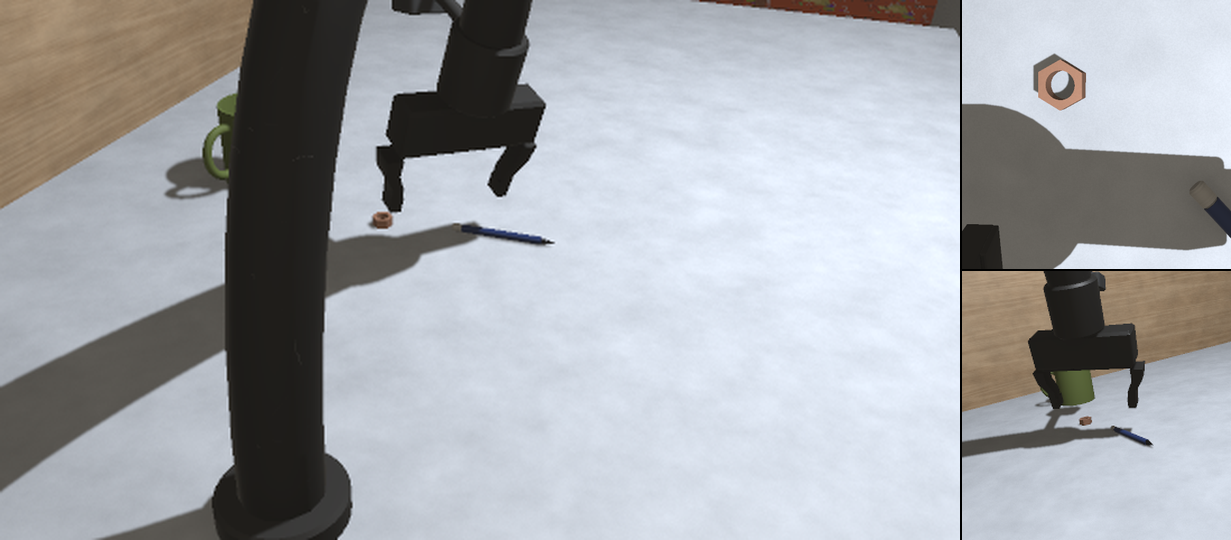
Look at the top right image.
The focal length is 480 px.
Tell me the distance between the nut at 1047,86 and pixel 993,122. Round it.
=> Straight line: 3 centimeters.
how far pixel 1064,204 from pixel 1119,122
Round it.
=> roughly 5 centimeters
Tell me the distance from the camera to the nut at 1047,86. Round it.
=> I'd say 21 centimeters.
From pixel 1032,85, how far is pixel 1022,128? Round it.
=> I get 2 centimeters.
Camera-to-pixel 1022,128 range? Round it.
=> Roughly 22 centimeters from the viewpoint.
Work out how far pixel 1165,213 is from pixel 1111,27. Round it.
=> Best guess: 9 centimeters.
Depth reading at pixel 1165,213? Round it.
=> Maybe 22 centimeters.
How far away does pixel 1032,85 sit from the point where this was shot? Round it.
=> Looks like 22 centimeters.
